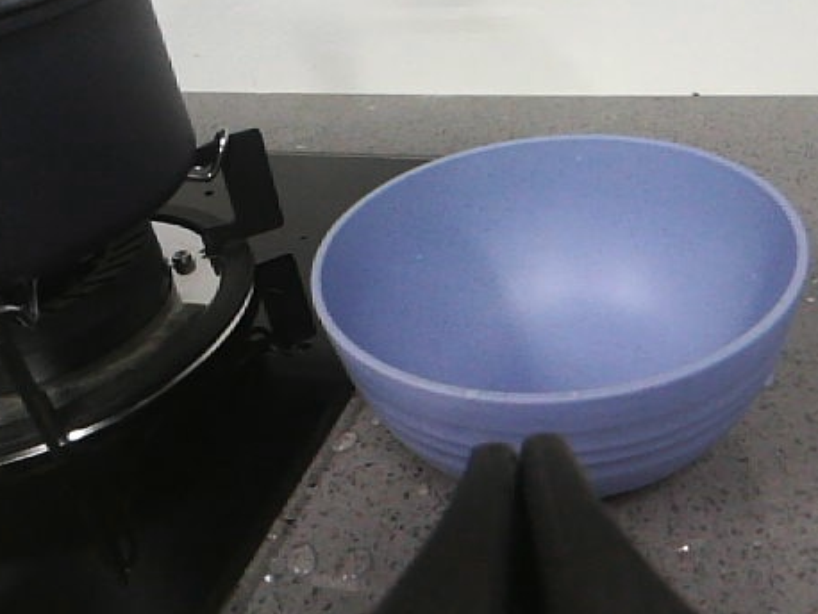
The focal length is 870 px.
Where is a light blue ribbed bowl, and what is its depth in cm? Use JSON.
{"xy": [561, 306], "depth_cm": 33.1}
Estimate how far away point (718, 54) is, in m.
0.538
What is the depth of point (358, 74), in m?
0.584
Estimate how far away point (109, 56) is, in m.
0.288
